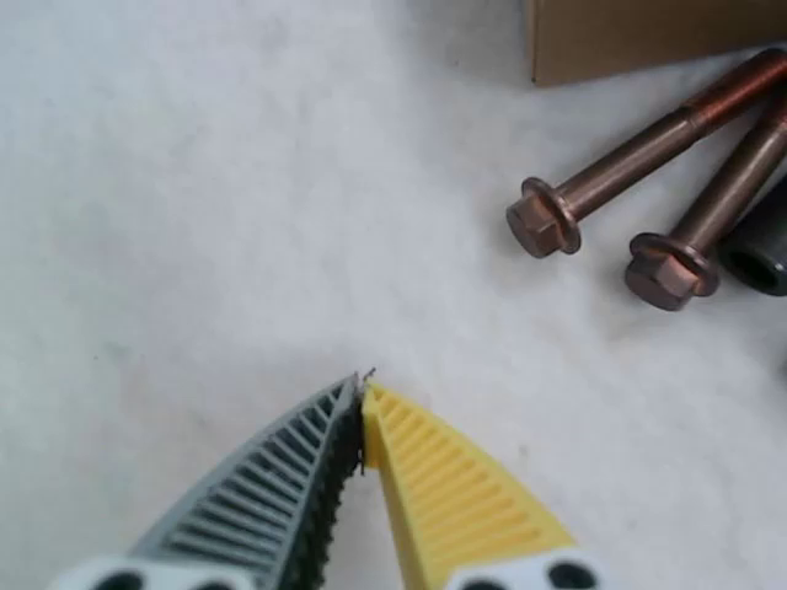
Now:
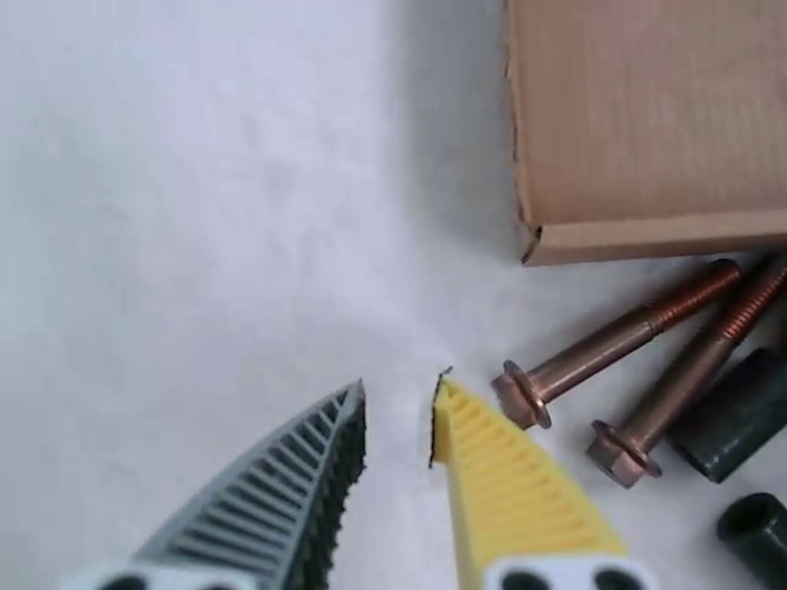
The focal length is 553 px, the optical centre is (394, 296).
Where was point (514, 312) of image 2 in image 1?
[533, 145]
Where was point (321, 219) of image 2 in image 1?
[316, 69]
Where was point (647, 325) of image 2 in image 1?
[687, 126]
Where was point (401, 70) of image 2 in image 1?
out of view
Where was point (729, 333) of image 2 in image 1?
[785, 124]
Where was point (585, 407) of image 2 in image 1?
[623, 241]
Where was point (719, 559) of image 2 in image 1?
out of view
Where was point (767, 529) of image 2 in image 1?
out of view
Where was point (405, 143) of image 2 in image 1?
out of view
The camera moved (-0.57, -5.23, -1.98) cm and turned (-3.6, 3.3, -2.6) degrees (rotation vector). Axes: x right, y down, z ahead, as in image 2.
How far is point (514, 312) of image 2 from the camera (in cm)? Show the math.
Match in image 1: (533, 145)
Lens distortion: small
With the camera's turn undone = (533, 145) rotated by (3.6, -3.3, 2.6) degrees = (509, 115)
Parallax in y = 115 - 312 = -197 px
Pixels from centre = 115 - 296 = -181 px
Depth = (focal length * move down - pixels from centre * move ahead) / parallax = (553 * (-5.23) - (-181) * (-1.98)) / (-197) = (-2892.19 - 358.38) / (-197) = -3250.57 / (-197) = 16.5 cm
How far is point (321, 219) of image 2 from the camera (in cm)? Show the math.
Match in image 1: (316, 69)
Lens distortion: small
With the camera's turn undone = (316, 69) rotated by (3.6, -3.3, 2.6) degrees = (292, 21)
Parallax in y = 21 - 219 = -198 px
Pixels from centre = 21 - 296 = -275 px
Depth = (focal length * move down - pixels from centre * move ahead) / parallax = (553 * (-5.23) - (-275) * (-1.98)) / (-198) = (-2892.19 - 544.5) / (-198) = -3436.69 / (-198) = 17.4 cm
